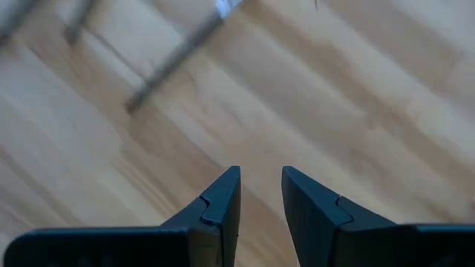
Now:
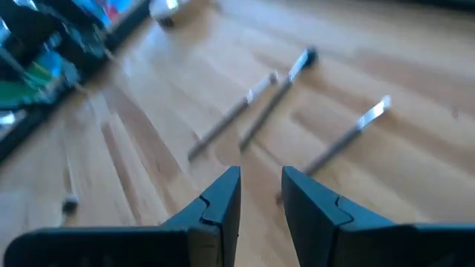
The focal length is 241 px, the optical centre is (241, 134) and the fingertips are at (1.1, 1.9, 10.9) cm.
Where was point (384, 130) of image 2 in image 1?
[247, 15]
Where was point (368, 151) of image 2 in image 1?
[228, 43]
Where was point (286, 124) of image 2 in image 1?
[128, 5]
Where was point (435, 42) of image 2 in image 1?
out of view
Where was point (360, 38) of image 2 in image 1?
out of view
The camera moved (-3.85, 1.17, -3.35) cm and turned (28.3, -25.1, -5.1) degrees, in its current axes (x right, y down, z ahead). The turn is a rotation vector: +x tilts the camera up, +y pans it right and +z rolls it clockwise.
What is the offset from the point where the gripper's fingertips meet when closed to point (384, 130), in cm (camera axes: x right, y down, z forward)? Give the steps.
Same point in image 1: (247, 15)
Lens distortion: small, but the parallax is too slight for a reliable depth
Estimated depth ≈ 21.9 cm
Right of the camera ≈ 13.2 cm
Down from the camera ≈ -0.3 cm
From the fingertips = (right, down, depth) - fingertips = (13.2, -0.3, 21.9) - (1.1, 1.9, 10.9) = (12.1, -2.2, 11.0) cm
Would the fingertips close on that exact spot? no
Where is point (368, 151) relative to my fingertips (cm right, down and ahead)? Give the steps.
Same point in image 1: (228, 43)
Lens distortion: small
Corrected for the turn = (228, 43) rotated by (-28.3, 25.1, 5.1) degrees = (341, 170)
Parallax in x = 341 - 368 = -27 px
Pixels from centre = 341 - 241 = 100 px
Depth = (focal length · move right - pixels from centre · move ahead) / parallax = (241 · (-3.85) - 100 · (-3.35)) / (-27) = (-927.85 - (-335)) / (-27) = -592.85 / (-27) = 22.0 cm
Right of the camera = (x - centre x) · depth / focal length = (368 - 241) · 22.0 / 241 = 11.6 cm
Down from the camera = (y - centre y) · depth / focal length = (151 - 134) · 22.0 / 241 = 1.6 cm
From the fingertips = (right, down, depth) - fingertips = (11.6, 1.6, 22.0) - (1.1, 1.9, 10.9) = (10.5, -0.3, 11.1) cm
Would the fingertips close on that exact spot? no
